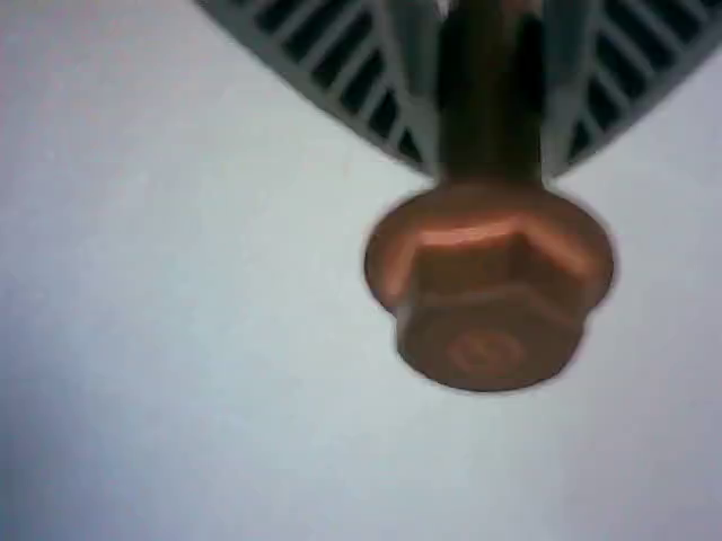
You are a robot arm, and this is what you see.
* **estimated depth of point (27, 189):** 220 millimetres
* **depth of point (627, 361):** 194 millimetres
* **distance point (677, 211) to point (705, 404):** 73 millimetres
* **lens-to-point (166, 201) distance:** 213 millimetres
